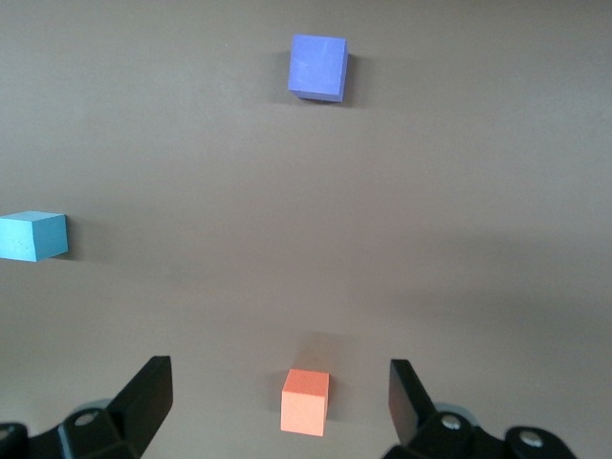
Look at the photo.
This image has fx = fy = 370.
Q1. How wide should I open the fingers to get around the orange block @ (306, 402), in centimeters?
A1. 6.3 cm

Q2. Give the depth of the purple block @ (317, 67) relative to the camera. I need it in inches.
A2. 16.4 in

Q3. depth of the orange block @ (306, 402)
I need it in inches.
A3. 19.8 in

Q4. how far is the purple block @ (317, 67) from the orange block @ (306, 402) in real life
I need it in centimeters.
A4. 42.8 cm

